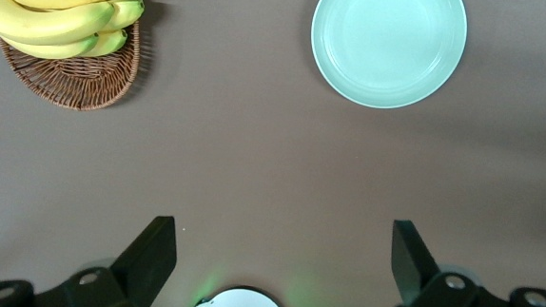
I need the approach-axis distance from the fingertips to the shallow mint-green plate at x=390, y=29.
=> About 34.4 cm
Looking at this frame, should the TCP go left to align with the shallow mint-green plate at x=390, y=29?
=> No
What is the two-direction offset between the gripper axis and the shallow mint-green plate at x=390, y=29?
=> 12.1 cm right, then 12.8 cm up
